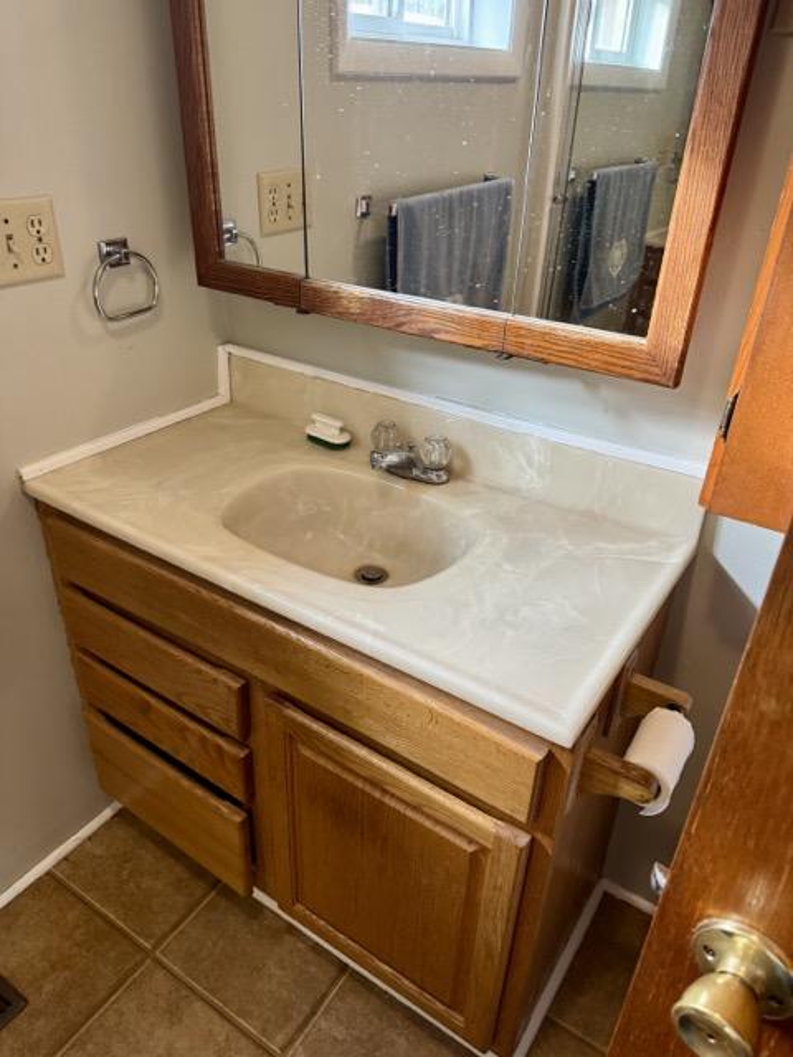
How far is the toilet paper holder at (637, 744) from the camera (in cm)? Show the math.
Edge pixels: (668, 685), (617, 799)
Physical span across the line of sight ≈ 15.3 cm
Span in the image = sqrt((668 - 617)^2 + (799 - 685)^2) = 125 px
Focal length ≈ 760 px
Depth = focal length * physical span / span in the image = 760 * 15.3 / 125 = 93.0 cm
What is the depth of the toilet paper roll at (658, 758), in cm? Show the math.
Edge pixels: (684, 714), (641, 815)
Physical span across the line of sight ≈ 13.3 cm
Span in the image = sqrt((684 - 641)^2 + (815 - 714)^2) = 110 px
Depth = focal length * physical span / span in the image = 760 * 13.3 / 110 = 91.9 cm
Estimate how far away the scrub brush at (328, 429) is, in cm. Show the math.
Edge pixels: (306, 424), (352, 441)
Physical span across the line of sight ≈ 8.9 cm
Span in the image = sqrt((352 - 306)^2 + (441 - 424)^2) = 49 px
Depth = focal length * physical span / span in the image = 760 * 8.9 / 49 = 138.0 cm
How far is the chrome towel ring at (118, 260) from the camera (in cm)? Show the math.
Edge pixels: (124, 237), (124, 322)
Physical span across the line of sight ≈ 14.1 cm
Span in the image = 322 - 237 = 85 px
Depth = focal length * physical span / span in the image = 760 * 14.1 / 85 = 126.1 cm
